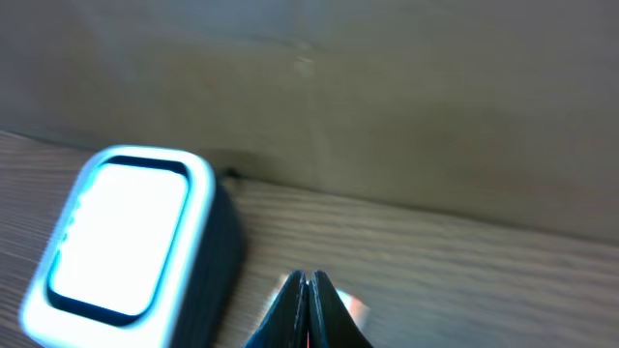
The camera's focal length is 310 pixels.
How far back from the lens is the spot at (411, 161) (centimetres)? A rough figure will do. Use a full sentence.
The z-distance from the camera to the spot at (411, 161) is 20 centimetres.
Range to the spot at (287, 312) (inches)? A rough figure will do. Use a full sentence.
The spot at (287, 312) appears at a camera distance of 3 inches.
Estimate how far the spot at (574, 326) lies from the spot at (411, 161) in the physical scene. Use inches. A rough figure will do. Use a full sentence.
In the real scene, the spot at (411, 161) and the spot at (574, 326) are separated by 5 inches, point to point.
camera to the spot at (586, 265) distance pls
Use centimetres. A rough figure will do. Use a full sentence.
From where the picture was taken, the spot at (586, 265) is about 19 centimetres away.
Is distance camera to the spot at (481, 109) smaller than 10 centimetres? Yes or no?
no
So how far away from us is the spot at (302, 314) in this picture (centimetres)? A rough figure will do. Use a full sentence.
The depth of the spot at (302, 314) is 7 centimetres.
